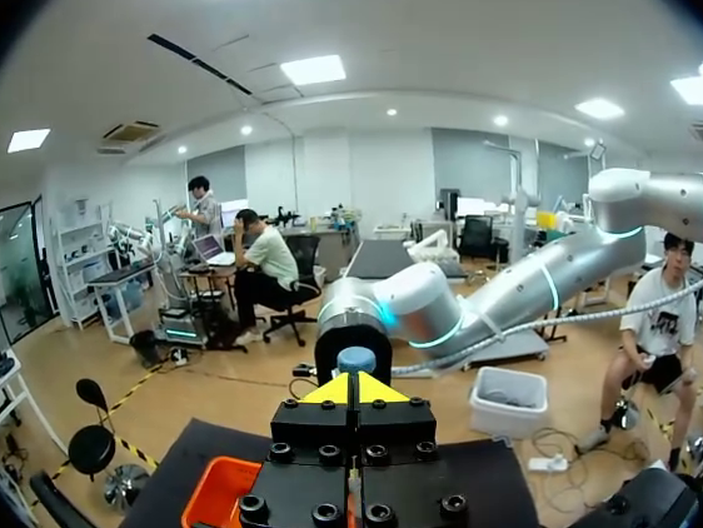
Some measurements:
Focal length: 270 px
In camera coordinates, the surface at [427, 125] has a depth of 4.317 metres.
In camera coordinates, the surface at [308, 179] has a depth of 4.641 metres.
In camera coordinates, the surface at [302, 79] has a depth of 2.358 metres.
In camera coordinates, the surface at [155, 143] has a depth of 3.032 metres.
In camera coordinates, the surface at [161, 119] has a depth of 2.459 metres.
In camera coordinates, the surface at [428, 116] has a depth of 3.758 metres.
